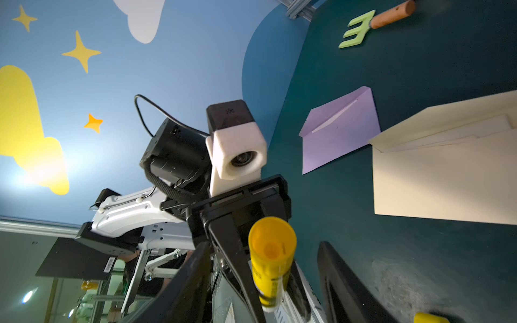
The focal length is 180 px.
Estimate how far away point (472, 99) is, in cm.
18.6
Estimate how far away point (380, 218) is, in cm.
28.1
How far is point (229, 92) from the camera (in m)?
0.69
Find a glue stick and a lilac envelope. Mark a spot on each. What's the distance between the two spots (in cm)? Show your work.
Glue stick: pixel (271, 238), depth ≈ 9.9 cm
Lilac envelope: pixel (340, 127), depth ≈ 41.0 cm
Difference across the image ≈ 20.1 cm
Depth difference = 41.0 - 9.9 = 31.1 cm
Distance = √(difference across the image² + depth difference²) = √(20.1² + 31.1²) = 37.0 cm
